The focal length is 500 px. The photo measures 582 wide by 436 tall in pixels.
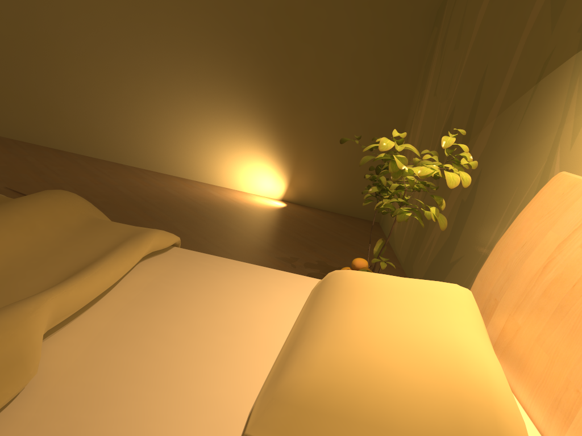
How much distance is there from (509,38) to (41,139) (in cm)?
382

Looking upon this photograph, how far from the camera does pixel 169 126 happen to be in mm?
4342

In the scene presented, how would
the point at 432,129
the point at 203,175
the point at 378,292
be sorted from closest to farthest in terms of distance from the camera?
the point at 378,292, the point at 432,129, the point at 203,175

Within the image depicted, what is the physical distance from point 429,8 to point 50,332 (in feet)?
12.9

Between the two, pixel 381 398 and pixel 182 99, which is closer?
pixel 381 398

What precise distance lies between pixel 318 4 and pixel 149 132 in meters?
1.77

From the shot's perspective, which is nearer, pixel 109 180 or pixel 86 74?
pixel 109 180

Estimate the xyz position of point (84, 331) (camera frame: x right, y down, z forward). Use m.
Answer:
(-0.42, 0.23, 1.03)

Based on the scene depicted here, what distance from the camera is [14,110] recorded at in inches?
172

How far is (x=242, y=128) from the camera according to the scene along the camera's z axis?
432cm

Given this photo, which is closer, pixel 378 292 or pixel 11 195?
pixel 378 292

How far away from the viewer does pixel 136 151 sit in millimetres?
4407

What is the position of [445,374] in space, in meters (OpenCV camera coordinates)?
(0.26, 0.27, 0.85)

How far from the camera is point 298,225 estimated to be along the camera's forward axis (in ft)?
12.3

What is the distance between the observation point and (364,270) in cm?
169

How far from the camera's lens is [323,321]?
3.43 ft

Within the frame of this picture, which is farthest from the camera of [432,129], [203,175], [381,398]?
[203,175]

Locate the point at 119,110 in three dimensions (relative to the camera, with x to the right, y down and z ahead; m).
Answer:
(-1.47, -0.92, 4.33)

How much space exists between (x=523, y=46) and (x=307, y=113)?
2291 mm

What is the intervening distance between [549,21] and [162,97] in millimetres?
3149

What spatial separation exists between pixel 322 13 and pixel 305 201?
1559mm

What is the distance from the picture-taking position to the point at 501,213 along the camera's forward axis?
199cm

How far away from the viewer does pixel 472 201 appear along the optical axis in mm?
2333
